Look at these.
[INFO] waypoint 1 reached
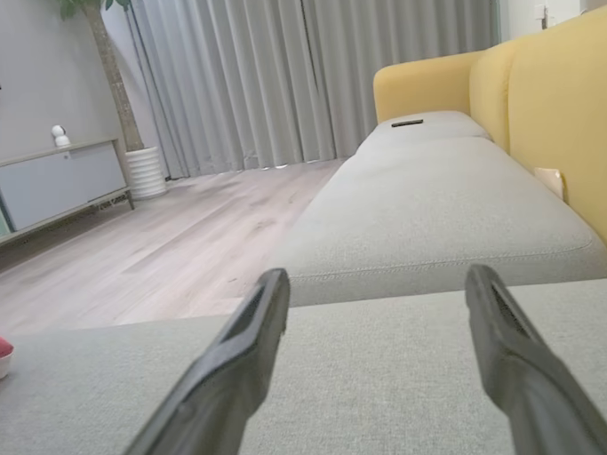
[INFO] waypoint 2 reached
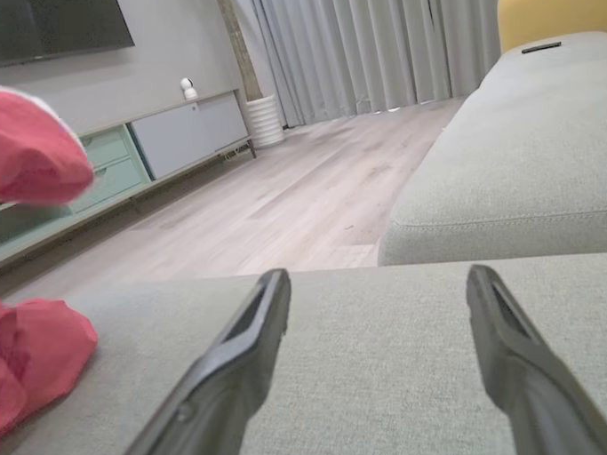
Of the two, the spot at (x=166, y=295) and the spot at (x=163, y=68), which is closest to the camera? the spot at (x=166, y=295)
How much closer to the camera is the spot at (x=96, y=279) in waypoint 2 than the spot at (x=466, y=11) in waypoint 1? 4.8 feet
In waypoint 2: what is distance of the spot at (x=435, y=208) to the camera 1.9 feet
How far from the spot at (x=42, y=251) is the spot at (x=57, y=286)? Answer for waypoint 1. 2.4 feet
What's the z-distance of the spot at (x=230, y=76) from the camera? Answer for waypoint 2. 11.9 feet
